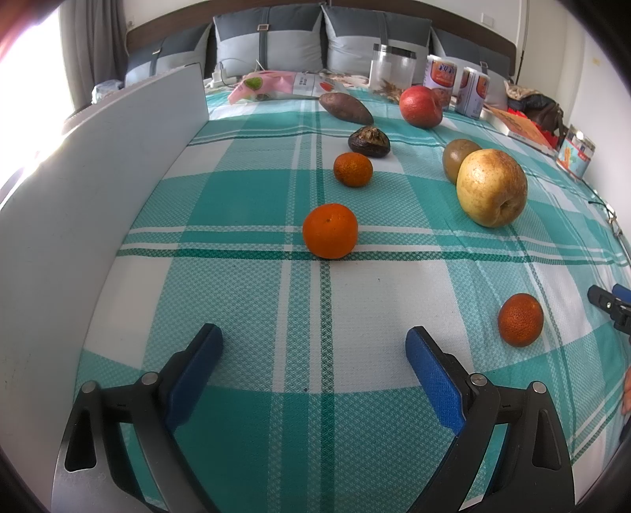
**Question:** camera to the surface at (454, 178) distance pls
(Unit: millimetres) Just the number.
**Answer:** 194

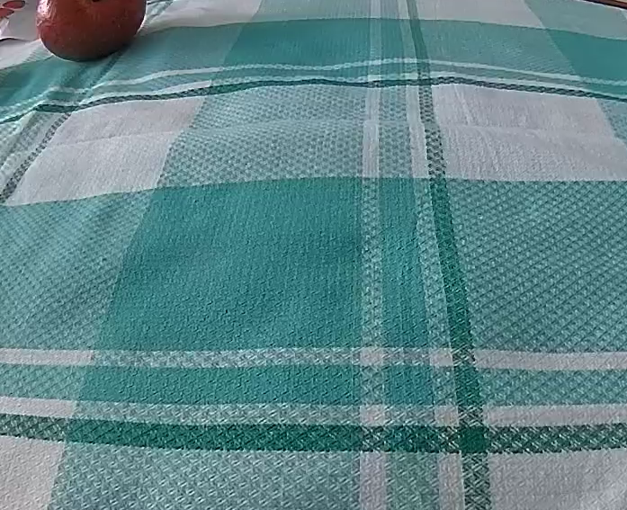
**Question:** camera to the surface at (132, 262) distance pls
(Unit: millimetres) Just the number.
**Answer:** 169

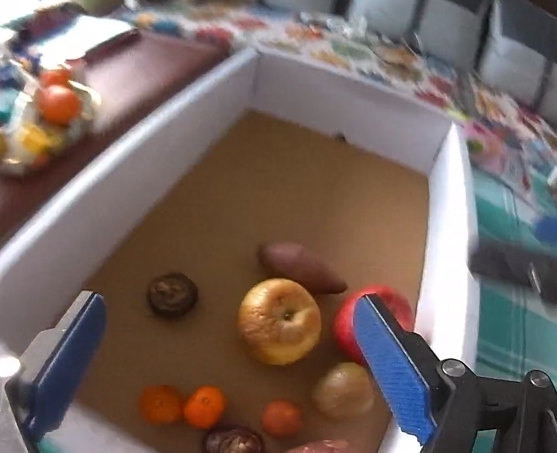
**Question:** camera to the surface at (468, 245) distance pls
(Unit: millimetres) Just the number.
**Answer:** 251

